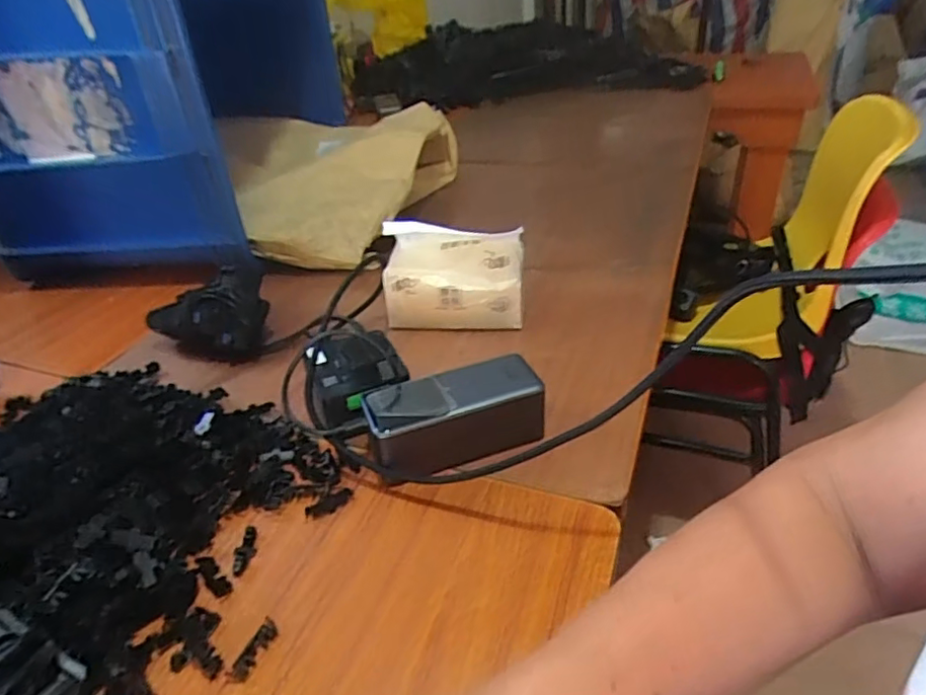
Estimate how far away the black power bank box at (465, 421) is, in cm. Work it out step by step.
Endpoints: (369, 440), (545, 394)
Real span ≈ 13.7 cm
Span in the image = √((545 - 369)² + (440 - 394)²) = 182 px
Focal length ≈ 610 px
Distance from the camera = focal length × real span / span in the image = 610 × 13.7 / 182 = 45.9 cm
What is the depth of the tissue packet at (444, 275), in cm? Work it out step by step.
Endpoints: (382, 275), (522, 275)
Real span ≈ 13.6 cm
Span in the image = 522 - 382 = 140 px
Distance from the camera = focal length × real span / span in the image = 610 × 13.6 / 140 = 59.3 cm
